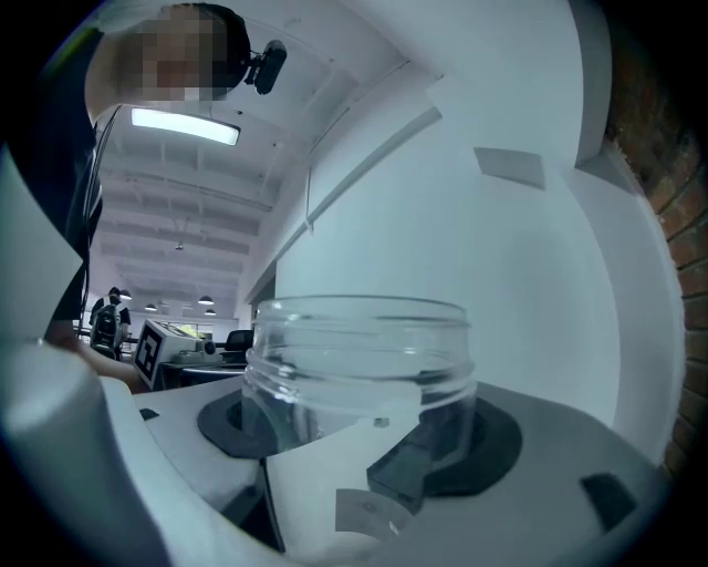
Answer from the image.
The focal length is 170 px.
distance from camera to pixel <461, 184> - 53.4 cm
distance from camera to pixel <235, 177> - 212.9 cm
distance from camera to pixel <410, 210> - 71.0 cm
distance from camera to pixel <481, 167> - 43.2 cm
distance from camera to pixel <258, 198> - 242.5 cm
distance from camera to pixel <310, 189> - 149.3 cm
